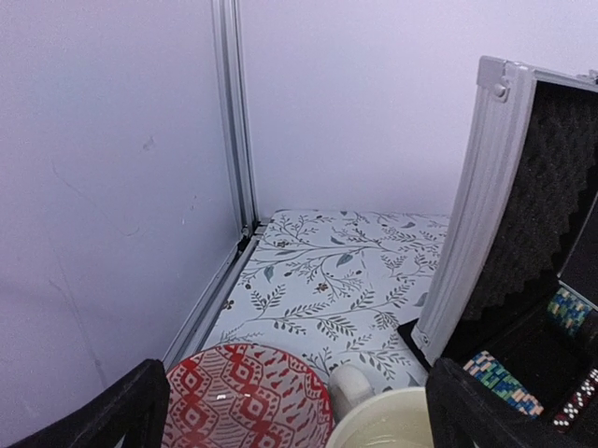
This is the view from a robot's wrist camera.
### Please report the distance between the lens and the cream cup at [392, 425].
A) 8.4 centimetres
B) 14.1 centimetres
B

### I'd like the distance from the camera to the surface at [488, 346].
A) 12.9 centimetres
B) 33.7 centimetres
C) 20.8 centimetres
C

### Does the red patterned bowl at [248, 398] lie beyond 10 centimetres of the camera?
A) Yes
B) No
A

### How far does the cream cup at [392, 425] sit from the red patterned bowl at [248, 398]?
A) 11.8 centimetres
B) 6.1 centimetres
A

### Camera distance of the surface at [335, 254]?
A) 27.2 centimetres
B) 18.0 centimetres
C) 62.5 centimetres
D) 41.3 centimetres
D

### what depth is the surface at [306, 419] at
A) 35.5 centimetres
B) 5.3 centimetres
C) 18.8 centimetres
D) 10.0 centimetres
C

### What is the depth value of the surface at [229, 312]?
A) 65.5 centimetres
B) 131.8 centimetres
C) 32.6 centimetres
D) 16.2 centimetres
C

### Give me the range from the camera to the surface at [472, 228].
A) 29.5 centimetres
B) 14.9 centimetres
B

